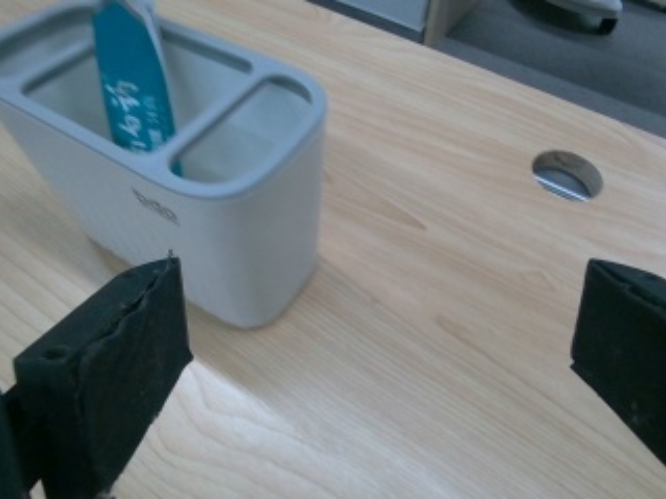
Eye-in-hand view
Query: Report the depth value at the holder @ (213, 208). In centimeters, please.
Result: roughly 15.4 centimeters
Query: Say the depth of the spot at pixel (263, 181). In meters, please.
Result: roughly 0.155 meters
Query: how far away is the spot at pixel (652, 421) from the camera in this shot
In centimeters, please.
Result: roughly 7.3 centimeters
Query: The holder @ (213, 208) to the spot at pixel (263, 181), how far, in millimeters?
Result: roughly 19 millimeters
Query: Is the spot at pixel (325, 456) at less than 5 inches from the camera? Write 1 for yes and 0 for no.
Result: 0
